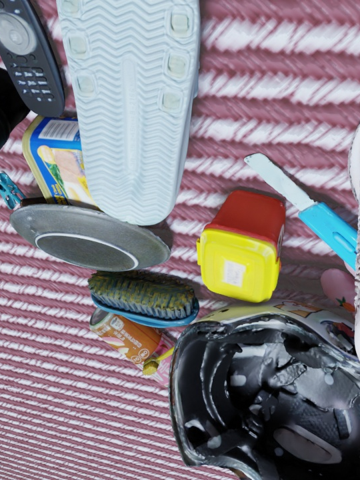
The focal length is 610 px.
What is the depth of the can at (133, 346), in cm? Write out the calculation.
Edge pixels: (90, 319), (171, 361)
Physical size across the line of sight ≈ 12.7 cm
Apparent size = sqrt((171 - 90)^2 + (361 - 319)^2) = 91 px
Depth = focal length * physical size / apparent size = 610 * 12.7 / 91 = 85.1 cm
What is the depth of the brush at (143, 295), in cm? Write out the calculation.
Edge pixels: (88, 287), (199, 306)
Physical size across the line of sight ≈ 14.0 cm
Apparent size = sqrt((199 - 88)^2 + (306 - 287)^2) = 113 px
Depth = focal length * physical size / apparent size = 610 * 14.0 / 113 = 75.6 cm
